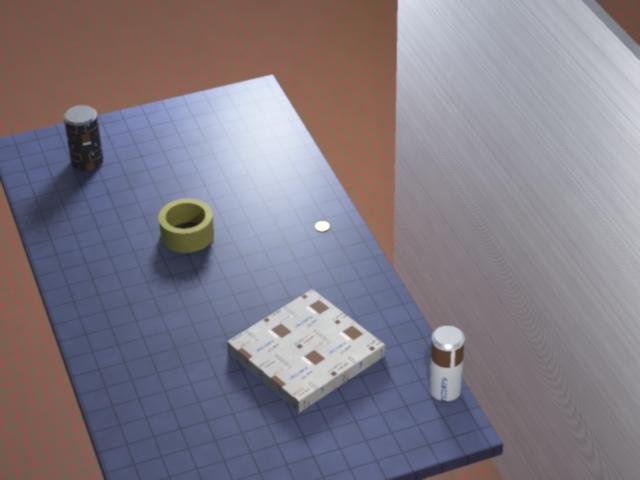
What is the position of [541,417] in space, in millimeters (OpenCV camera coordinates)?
(456, 365, 3062)

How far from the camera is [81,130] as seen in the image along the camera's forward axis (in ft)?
9.586

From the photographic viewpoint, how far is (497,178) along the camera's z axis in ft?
9.724

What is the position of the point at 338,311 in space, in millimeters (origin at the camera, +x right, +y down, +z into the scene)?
(33, 126, 2632)

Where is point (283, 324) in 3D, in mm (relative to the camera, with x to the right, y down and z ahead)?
(-64, 148, 2610)

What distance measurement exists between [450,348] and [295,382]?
27.6 centimetres

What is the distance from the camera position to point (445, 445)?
2431 millimetres

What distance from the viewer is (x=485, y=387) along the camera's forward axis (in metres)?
3.339

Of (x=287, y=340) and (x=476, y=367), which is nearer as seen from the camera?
(x=287, y=340)

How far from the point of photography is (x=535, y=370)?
3029 millimetres

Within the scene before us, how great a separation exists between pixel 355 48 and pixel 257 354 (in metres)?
2.309

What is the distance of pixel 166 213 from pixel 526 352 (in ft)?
2.631

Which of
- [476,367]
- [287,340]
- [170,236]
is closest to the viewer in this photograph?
[287,340]

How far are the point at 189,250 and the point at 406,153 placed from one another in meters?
0.819

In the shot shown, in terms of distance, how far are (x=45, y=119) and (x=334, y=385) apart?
2.197 meters

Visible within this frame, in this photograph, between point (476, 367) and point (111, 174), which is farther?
point (476, 367)

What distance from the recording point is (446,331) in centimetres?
244.0

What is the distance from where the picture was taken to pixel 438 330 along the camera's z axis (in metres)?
2.442

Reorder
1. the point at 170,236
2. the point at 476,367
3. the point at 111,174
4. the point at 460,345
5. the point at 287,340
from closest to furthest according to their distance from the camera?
1. the point at 460,345
2. the point at 287,340
3. the point at 170,236
4. the point at 111,174
5. the point at 476,367

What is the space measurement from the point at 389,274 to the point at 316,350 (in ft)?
0.857

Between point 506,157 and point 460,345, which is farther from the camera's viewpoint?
point 506,157

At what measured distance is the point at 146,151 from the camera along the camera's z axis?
3.040 metres

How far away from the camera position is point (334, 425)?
97.21 inches
